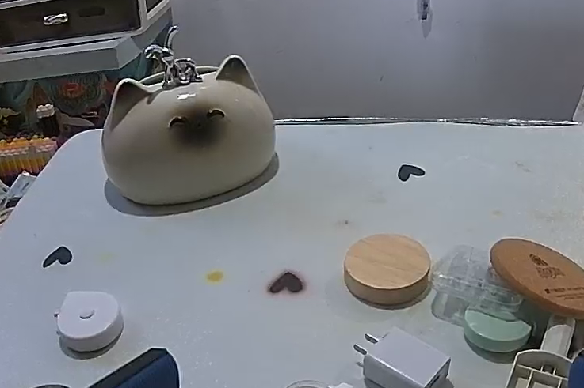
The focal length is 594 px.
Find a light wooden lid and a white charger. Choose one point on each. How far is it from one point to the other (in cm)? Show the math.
Light wooden lid: at (388, 268), depth ~ 45.6 cm
White charger: at (407, 364), depth ~ 36.9 cm
Difference across the image ~ 5.6 cm
Depth difference = 45.6 - 36.9 = 8.7 cm
Distance = sqrt(difference across the image**2 + depth difference**2) = sqrt(5.6**2 + 8.7**2) = 10.3 cm
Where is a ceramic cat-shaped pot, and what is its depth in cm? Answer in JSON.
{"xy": [188, 142], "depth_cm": 51.7}
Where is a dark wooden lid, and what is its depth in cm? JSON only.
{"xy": [546, 276], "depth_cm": 42.9}
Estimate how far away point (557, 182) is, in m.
0.589
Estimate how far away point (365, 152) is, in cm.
63.1
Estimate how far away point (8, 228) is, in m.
0.517
